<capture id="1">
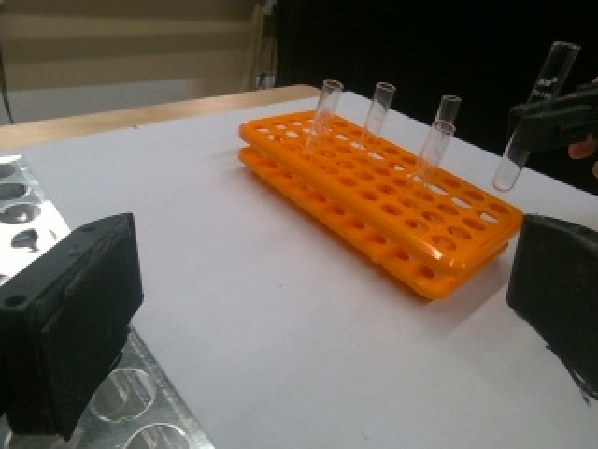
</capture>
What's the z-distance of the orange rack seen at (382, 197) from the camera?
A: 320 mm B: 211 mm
A
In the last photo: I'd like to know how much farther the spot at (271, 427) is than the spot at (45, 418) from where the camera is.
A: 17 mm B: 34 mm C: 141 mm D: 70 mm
C
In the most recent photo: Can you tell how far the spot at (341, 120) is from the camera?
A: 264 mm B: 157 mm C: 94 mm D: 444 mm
D
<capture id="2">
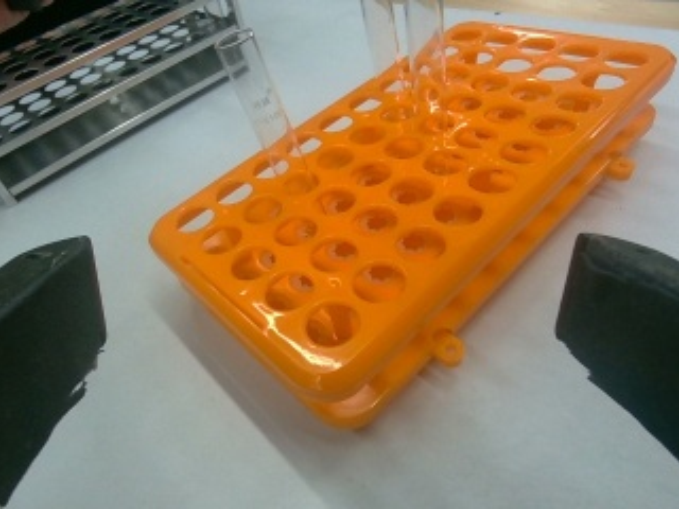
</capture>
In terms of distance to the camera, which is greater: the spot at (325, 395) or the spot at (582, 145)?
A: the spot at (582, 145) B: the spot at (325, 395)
A
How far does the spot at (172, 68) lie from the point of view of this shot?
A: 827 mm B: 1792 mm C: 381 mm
C
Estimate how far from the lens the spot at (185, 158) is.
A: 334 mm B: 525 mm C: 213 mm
A
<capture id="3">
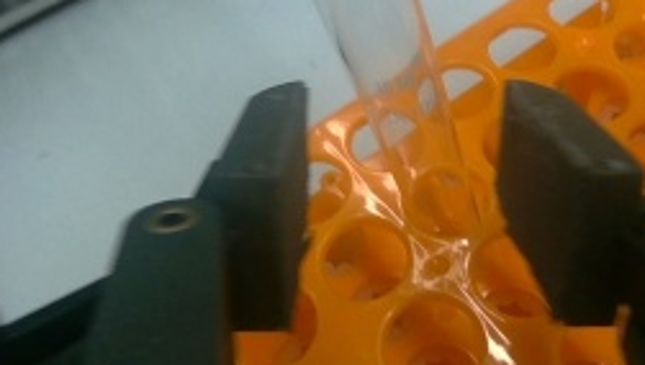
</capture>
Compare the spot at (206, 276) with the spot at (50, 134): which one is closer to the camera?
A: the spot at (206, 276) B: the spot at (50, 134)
A
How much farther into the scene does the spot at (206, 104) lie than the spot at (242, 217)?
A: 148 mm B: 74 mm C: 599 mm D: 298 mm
A
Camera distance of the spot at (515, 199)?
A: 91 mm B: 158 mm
A
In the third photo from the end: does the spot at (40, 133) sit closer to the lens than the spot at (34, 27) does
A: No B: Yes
B
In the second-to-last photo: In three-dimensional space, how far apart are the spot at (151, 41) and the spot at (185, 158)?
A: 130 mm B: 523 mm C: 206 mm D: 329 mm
A
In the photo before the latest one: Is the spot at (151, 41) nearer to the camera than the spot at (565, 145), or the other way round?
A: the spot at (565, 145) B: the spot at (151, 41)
A
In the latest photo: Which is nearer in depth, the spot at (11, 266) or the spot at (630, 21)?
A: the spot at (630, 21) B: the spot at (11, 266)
A
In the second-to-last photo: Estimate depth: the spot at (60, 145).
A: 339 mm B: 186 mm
A
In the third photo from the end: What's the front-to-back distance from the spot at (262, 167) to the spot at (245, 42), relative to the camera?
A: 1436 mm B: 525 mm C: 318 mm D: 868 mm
A
